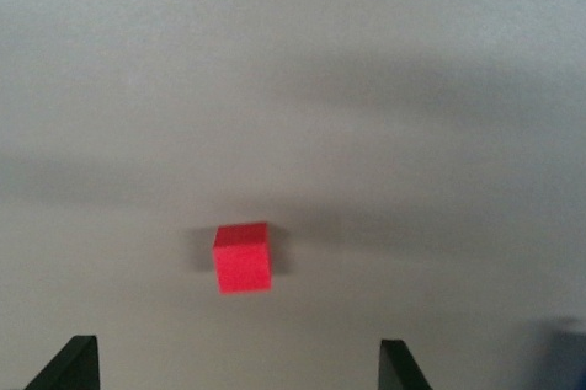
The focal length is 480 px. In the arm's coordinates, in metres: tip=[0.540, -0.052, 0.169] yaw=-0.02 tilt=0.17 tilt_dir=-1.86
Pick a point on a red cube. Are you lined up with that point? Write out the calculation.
Red cube: pixel (243, 262)
Spot straight below the gripper: (262, 235)
Offset right in the picture ≈ -0.012 m
Offset up in the picture ≈ -0.016 m
Picture right, in the arm's axes = (cos(yaw), sin(yaw)) = (cos(-0.02), sin(-0.02)) = (1.000, -0.020)
Picture up, in the arm's axes = (-sin(yaw), cos(yaw)) = (0.020, 1.000)
Move = offset right * picture right + offset up * picture up = -0.012 * (1.000, -0.020) + (-0.016) * (0.020, 1.000) = (-0.012, -0.016) m
Goal = tip + move = (0.540, -0.052) + (-0.012, -0.016) = (0.528, -0.068) m
Length of the move = sqrt((-0.012)^2 + (-0.016)^2) = 0.02000 m
Lined up (within 0.02 m)? 0.02000 >= 0.02, so no
